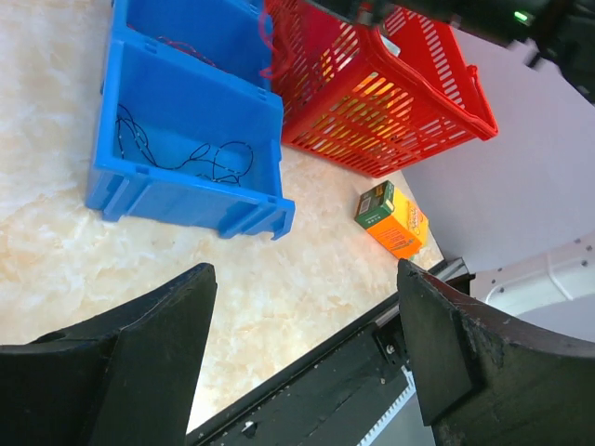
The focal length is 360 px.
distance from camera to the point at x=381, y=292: 63 centimetres
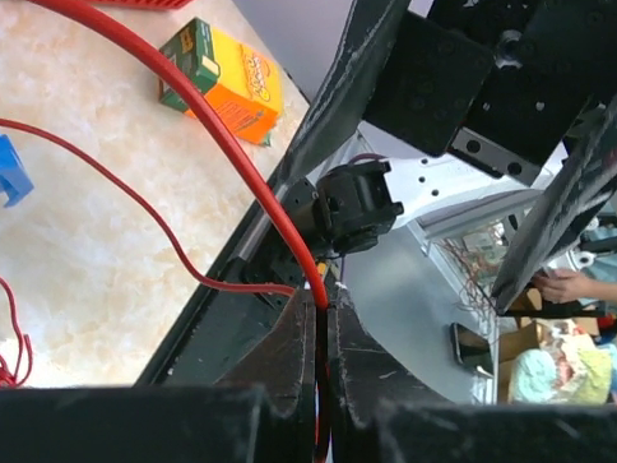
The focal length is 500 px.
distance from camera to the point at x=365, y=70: 17 centimetres
